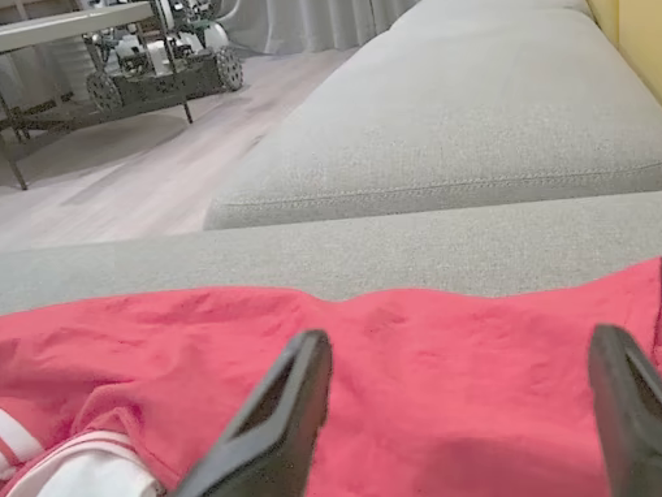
Please give distance of the surface at (x=60, y=194) from the red-and-white fabric garment seen at (x=448, y=384).
Options: 4 ft | 7 ft
7 ft
How far does the surface at (x=247, y=68) sit from the surface at (x=60, y=267)?
Options: 32 ft | 7 ft | 11 ft | 19 ft
11 ft
Find the distance between the surface at (x=247, y=68) and the camera.
Options: 6 ft | 13 ft | 3 ft | 1 ft
13 ft
Report the depth value at the surface at (x=631, y=137). Give it in feet. Roughly is fine.
2 ft
Estimate how far from the lens the surface at (x=60, y=194) is.
Options: 7 ft | 3 ft | 2 ft
7 ft
Could you estimate how far the surface at (x=50, y=168) is from the camera?
Options: 8 ft | 24 ft | 41 ft | 14 ft
8 ft
